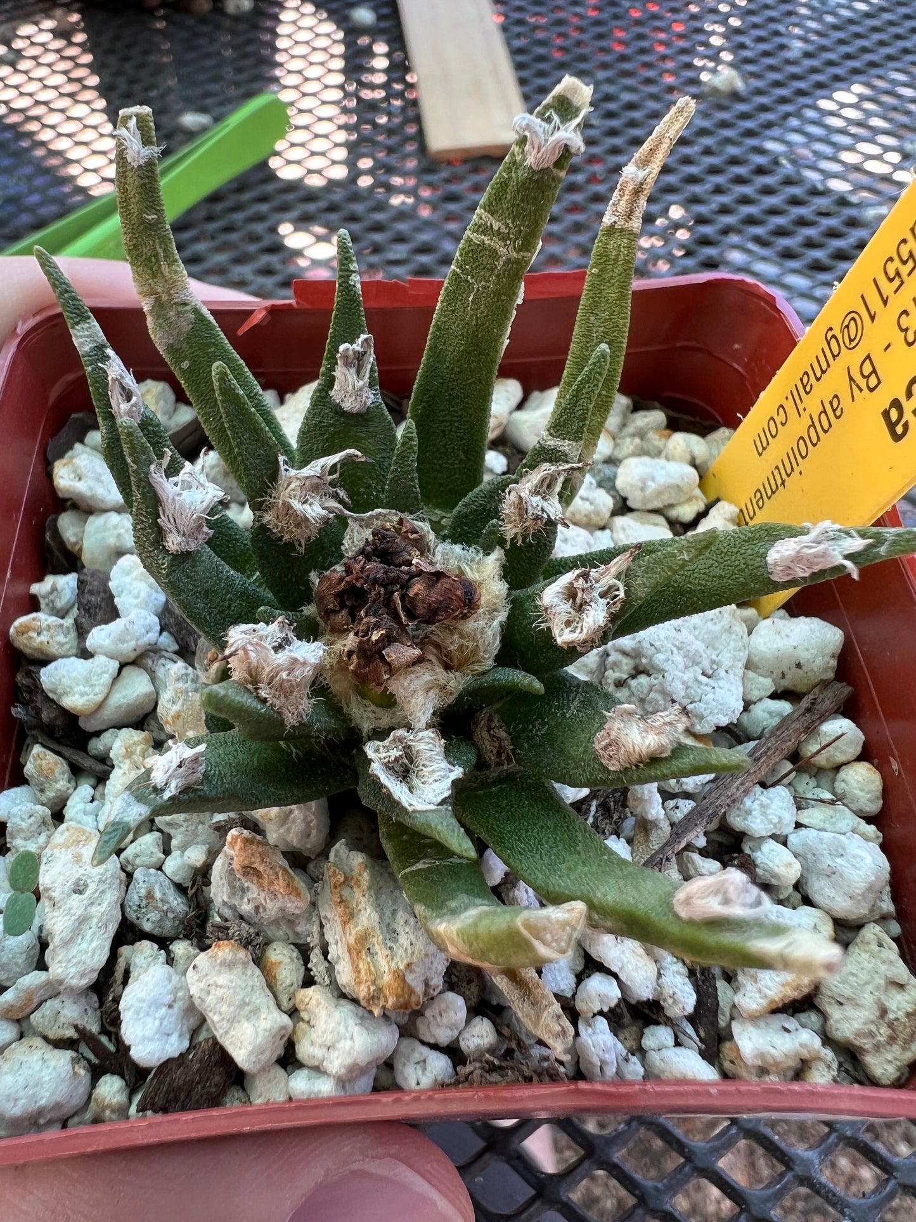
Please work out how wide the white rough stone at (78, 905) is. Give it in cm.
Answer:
Approximately 0.6 cm.
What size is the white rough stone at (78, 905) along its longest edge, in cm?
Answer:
Approximately 1.4 cm.
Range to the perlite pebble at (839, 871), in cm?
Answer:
Approximately 10.5 cm.
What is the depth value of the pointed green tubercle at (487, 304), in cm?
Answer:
Approximately 9.7 cm.
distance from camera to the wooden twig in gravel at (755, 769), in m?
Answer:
Approximately 0.109 m.
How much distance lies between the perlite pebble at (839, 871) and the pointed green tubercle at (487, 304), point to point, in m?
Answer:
Approximately 0.057 m.
